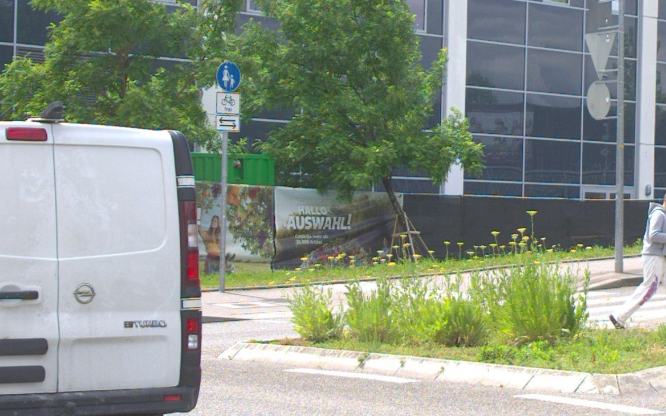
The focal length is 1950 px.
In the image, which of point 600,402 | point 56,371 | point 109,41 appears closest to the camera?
point 56,371

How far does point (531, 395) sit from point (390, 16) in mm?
22120

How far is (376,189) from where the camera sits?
3591 centimetres

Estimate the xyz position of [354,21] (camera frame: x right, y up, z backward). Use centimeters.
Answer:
(41, 355, -3752)

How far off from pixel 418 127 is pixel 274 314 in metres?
15.2

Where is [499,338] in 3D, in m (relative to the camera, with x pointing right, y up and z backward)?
(1.58, -1.23, -18.52)

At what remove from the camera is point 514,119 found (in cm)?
5025

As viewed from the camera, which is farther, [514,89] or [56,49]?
[514,89]

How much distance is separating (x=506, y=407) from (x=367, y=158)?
22.1m

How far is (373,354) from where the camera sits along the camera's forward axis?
57.8 feet

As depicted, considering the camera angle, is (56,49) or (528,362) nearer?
(528,362)

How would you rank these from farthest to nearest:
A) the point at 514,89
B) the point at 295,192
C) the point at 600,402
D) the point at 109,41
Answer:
the point at 514,89, the point at 295,192, the point at 109,41, the point at 600,402

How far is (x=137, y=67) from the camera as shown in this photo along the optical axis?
3366cm

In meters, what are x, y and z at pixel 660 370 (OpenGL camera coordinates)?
(2.70, -1.33, -16.06)

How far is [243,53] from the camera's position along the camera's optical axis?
33629 millimetres

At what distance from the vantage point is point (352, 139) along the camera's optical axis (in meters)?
36.8

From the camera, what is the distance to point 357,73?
3806 cm

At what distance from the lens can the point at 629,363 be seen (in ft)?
53.8

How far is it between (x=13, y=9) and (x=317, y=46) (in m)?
6.46

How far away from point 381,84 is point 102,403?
28.5 metres

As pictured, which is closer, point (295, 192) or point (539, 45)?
point (295, 192)

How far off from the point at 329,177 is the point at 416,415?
2385 centimetres

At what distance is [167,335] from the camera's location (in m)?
10.7
